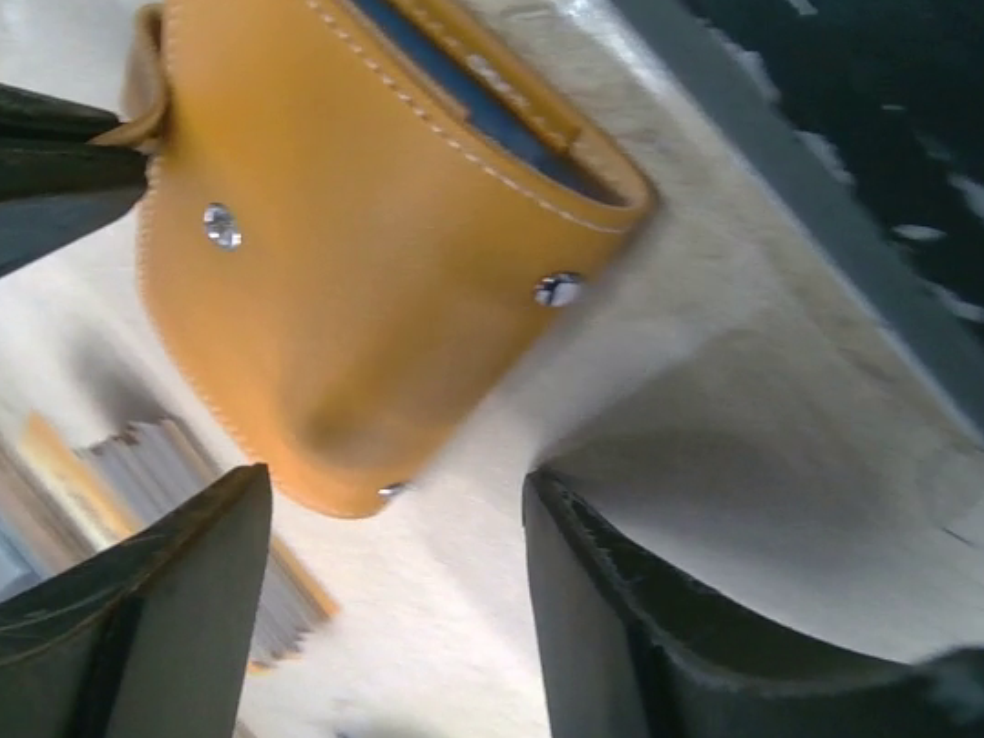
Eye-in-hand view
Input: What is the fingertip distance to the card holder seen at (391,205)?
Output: 6cm.
